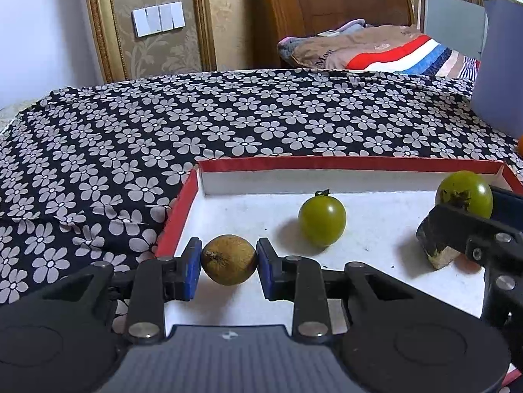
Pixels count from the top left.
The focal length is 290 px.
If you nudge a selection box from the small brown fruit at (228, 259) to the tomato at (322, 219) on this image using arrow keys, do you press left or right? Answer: right
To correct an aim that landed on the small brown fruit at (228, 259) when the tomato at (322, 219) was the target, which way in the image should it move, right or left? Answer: right
